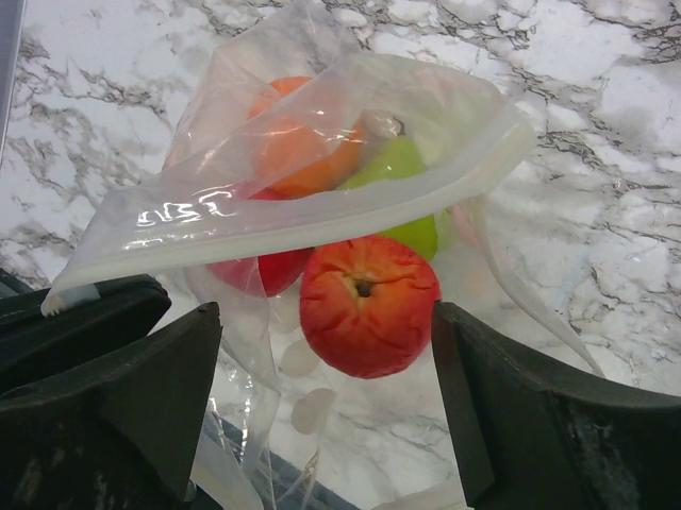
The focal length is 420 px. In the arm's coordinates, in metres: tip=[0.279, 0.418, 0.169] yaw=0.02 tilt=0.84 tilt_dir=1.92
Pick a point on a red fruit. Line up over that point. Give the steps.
Red fruit: pixel (369, 291)
Going straight down, the gripper lands at: (348, 301)
Offset right in the image ≈ 0.008 m
Offset up in the image ≈ 0.004 m
Image right, in the arm's axes = (cos(yaw), sin(yaw)) = (cos(0.02), sin(0.02)) = (1.000, 0.020)
Image up, in the arm's axes = (-sin(yaw), cos(yaw)) = (-0.020, 1.000)
Move = offset right * image right + offset up * image up = 0.008 * (1.000, 0.020) + 0.004 * (-0.020, 1.000) = (0.008, 0.004) m
Goal = tip + move = (0.279, 0.418) + (0.008, 0.004) = (0.287, 0.422) m
Distance to move = sqrt(0.008^2 + 0.004^2) = 0.009 m
Lined up before moving (within 0.02 m)? 0.009 < 0.02, so yes
